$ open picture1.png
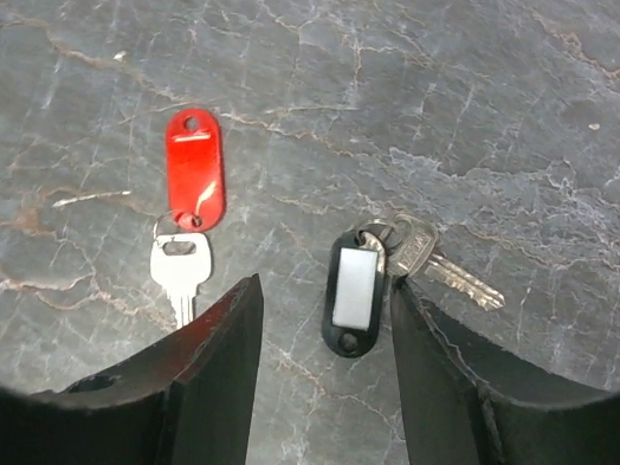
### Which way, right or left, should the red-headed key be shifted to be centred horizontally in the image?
right

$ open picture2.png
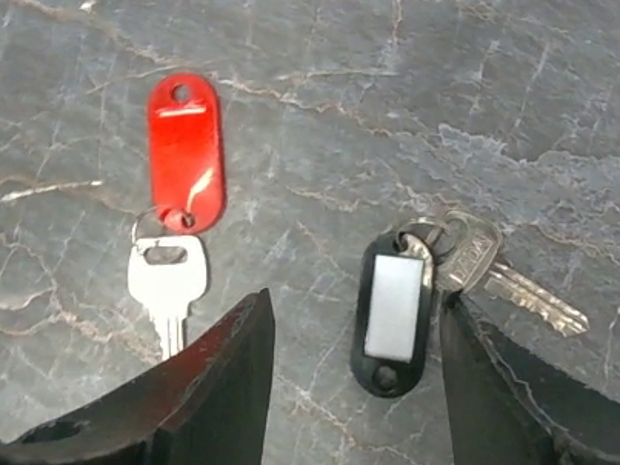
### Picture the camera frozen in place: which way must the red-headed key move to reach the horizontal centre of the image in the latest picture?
right

